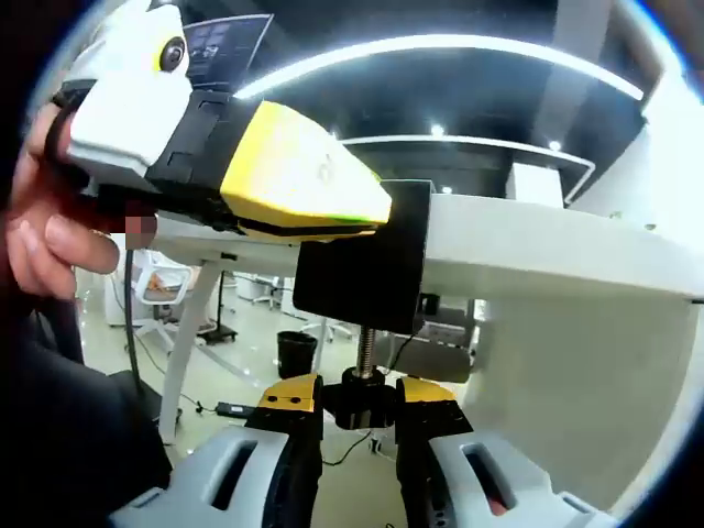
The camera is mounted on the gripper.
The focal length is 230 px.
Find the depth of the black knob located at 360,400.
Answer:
About 8.6 cm
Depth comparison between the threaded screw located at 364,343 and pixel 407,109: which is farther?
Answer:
Pixel 407,109
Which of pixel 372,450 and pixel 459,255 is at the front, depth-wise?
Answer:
Pixel 459,255
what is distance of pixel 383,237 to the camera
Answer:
About 7.5 cm
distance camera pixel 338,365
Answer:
About 176.5 cm
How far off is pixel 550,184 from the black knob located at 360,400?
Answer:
About 393.8 cm
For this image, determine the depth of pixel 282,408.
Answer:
About 7.1 cm
